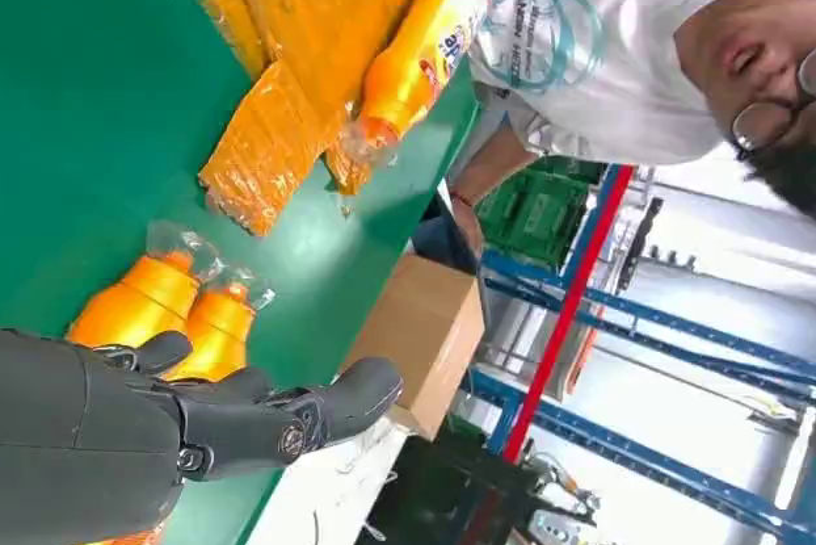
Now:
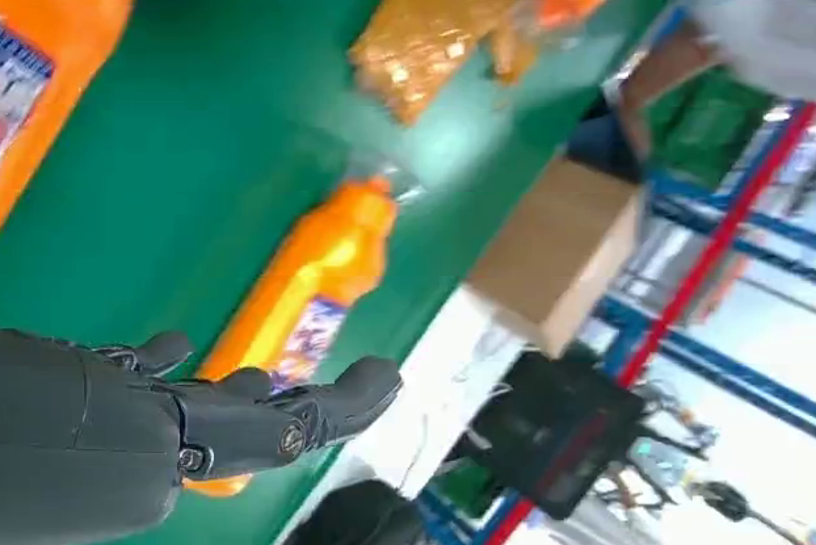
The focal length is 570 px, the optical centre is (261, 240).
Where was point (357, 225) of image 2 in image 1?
[220, 329]
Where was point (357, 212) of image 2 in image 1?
[219, 316]
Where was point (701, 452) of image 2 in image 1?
[589, 517]
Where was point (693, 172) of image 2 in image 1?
[536, 257]
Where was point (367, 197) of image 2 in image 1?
[228, 303]
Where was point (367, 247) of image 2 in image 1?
[230, 350]
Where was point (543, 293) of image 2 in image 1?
[409, 378]
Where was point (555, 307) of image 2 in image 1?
[420, 390]
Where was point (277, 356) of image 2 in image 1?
hidden
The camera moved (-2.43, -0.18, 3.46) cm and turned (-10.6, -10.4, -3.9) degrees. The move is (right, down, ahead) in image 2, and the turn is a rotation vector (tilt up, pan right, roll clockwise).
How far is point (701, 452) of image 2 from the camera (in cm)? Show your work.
Match in image 1: (589, 517)
Lens distortion: small
With the camera's turn undone = (589, 517) rotated by (10.6, 10.4, 3.9) degrees = (692, 447)
Disparity in x = 692 - 701 = -9 px, too small to triangulate
Depth by eye ≈ 297.0 cm
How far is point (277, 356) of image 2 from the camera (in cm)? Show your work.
Match in image 1: hidden, so can't triangulate
Depth by eye ≈ 41.3 cm
